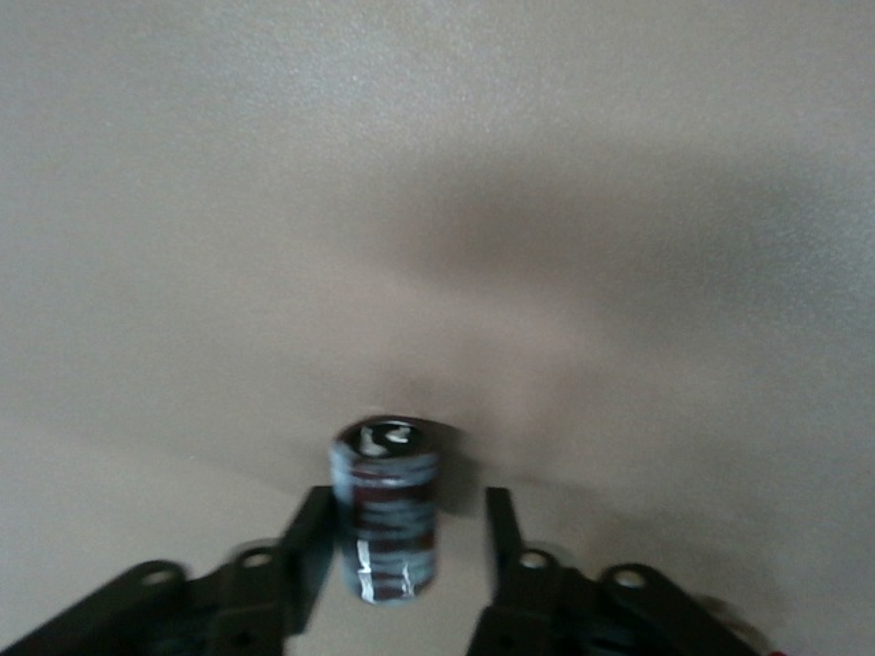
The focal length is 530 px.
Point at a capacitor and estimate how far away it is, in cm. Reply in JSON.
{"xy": [386, 507], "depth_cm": 13.9}
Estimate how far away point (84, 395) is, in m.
0.179
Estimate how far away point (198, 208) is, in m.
0.152
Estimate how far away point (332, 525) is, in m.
0.159
